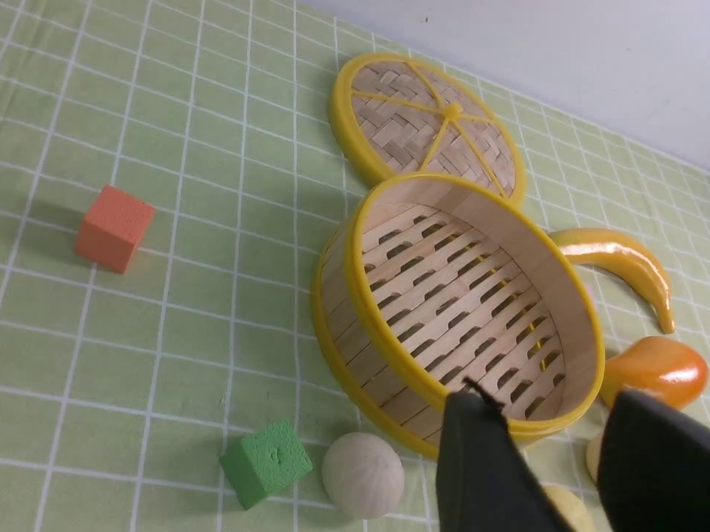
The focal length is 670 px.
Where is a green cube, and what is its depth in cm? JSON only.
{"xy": [265, 460], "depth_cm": 37.6}
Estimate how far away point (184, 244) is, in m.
0.478
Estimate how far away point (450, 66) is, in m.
0.795
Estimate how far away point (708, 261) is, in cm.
81.3
